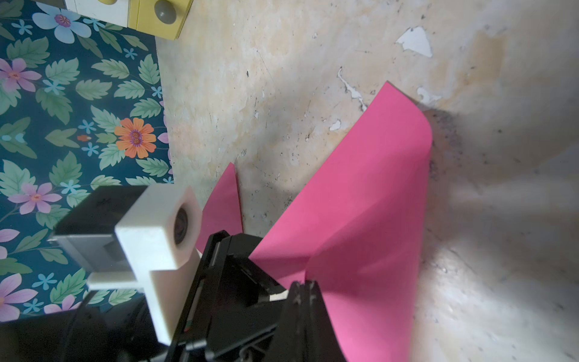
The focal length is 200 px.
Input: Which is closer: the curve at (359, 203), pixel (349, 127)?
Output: The curve at (359, 203)
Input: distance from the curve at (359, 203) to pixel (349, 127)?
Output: 2.0 inches
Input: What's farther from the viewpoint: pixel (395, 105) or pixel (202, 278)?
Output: Pixel (202, 278)
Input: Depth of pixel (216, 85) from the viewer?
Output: 11.7 inches
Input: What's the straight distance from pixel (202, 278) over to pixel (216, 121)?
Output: 9.1 inches
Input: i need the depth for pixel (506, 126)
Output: 3.4 inches
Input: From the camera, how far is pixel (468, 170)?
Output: 3.8 inches
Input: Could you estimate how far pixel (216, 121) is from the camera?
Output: 12.2 inches
